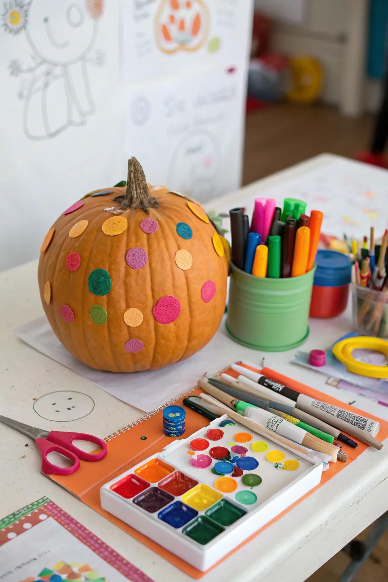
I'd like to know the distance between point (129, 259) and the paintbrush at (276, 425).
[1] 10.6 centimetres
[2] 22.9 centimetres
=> 2
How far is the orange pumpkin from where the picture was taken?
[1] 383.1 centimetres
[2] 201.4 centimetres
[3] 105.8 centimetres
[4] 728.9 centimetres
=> 3
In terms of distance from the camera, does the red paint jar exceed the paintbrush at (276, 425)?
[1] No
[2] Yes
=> 2
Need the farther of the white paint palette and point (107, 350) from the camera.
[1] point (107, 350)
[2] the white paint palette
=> 1
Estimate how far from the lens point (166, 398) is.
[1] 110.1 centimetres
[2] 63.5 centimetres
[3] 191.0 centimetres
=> 1
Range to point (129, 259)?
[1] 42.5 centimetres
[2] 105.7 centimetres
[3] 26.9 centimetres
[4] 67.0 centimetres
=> 2
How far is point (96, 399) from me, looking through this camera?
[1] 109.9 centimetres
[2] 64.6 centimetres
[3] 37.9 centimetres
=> 1
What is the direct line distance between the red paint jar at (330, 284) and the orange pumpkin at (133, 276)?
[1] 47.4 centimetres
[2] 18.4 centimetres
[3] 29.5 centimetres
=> 3
